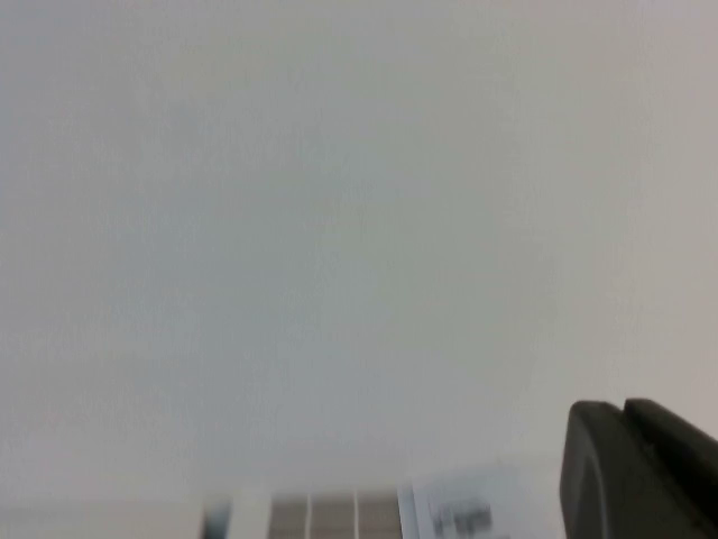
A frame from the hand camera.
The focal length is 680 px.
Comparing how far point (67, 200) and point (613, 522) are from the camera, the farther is point (67, 200).
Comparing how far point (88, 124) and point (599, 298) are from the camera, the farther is point (599, 298).
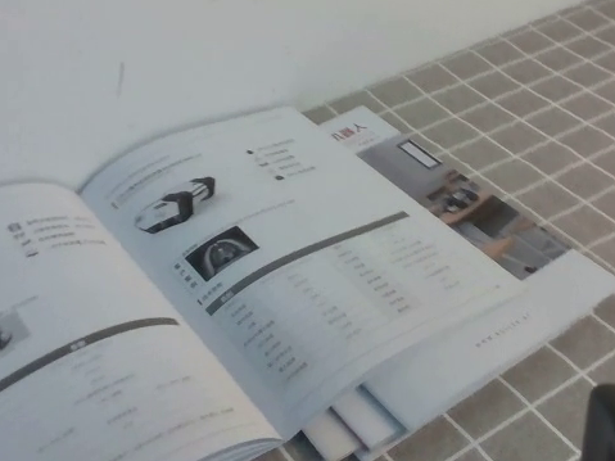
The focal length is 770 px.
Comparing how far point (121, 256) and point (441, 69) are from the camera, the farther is point (441, 69).
